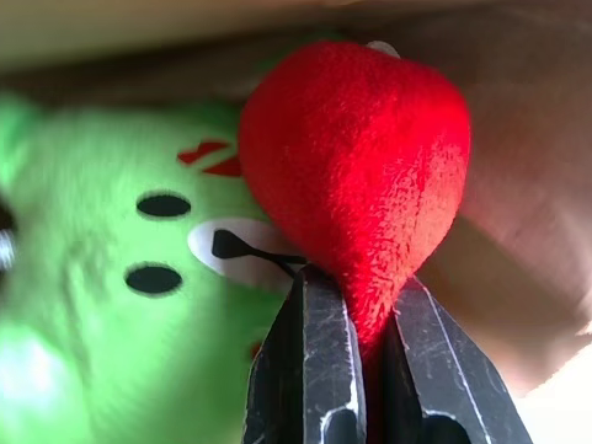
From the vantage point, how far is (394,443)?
0.070 metres

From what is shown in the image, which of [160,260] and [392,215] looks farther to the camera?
[160,260]

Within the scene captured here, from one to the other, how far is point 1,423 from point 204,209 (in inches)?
2.40

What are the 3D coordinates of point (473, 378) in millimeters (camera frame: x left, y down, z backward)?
(-24, 21, -65)

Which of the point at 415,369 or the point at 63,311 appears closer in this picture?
the point at 415,369

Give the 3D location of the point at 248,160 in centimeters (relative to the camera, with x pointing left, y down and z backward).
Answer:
(1.0, -1.2, -9.8)

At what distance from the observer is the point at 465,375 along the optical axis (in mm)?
65

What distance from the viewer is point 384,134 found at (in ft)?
0.267

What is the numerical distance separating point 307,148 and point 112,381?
6.5 centimetres

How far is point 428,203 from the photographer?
0.085 meters

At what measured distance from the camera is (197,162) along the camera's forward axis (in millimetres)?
120

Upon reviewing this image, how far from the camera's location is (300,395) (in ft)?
0.199

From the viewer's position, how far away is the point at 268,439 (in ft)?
0.201

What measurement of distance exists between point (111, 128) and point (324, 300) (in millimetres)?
79

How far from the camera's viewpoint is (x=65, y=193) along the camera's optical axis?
119 millimetres

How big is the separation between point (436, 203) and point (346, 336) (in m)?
0.032

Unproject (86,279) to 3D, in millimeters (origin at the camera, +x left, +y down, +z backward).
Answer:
(46, 13, -108)

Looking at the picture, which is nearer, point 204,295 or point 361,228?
point 361,228

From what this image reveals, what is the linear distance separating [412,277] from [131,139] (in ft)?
0.258

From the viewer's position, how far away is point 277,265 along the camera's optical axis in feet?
0.373

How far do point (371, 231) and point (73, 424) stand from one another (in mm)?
75
